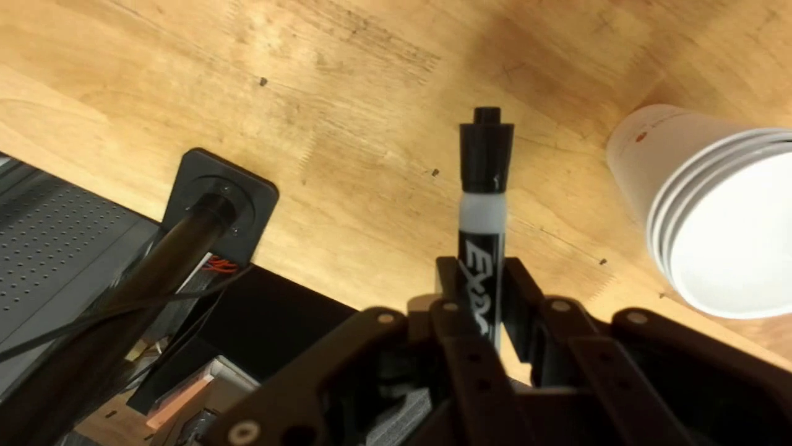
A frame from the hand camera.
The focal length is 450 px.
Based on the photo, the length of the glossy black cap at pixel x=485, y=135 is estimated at 30 millimetres.
